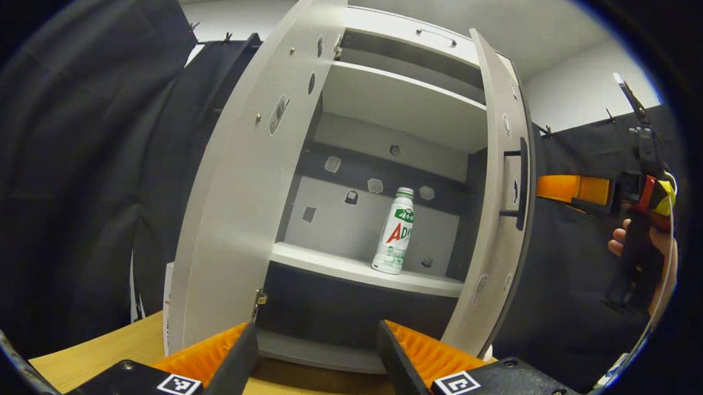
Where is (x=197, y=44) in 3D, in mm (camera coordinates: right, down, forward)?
(-769, -970, 862)

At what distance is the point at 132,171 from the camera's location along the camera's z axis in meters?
0.601

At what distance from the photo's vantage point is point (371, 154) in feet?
2.289

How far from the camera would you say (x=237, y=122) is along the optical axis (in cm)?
14.8

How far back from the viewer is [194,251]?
12.8cm

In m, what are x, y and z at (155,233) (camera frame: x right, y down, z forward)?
(-0.740, 0.146, 0.705)

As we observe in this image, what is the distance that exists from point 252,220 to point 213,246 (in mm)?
84

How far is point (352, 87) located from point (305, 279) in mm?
580

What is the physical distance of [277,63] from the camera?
7.11 inches

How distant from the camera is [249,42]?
0.900 metres

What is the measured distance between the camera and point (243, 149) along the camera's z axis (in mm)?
173

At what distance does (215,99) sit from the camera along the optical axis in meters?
0.849

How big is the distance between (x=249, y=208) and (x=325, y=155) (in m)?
0.480

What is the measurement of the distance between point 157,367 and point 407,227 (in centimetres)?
48.4

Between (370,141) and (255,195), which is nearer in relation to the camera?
(255,195)

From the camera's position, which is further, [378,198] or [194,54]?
[194,54]

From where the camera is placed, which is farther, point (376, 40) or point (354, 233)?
point (354, 233)

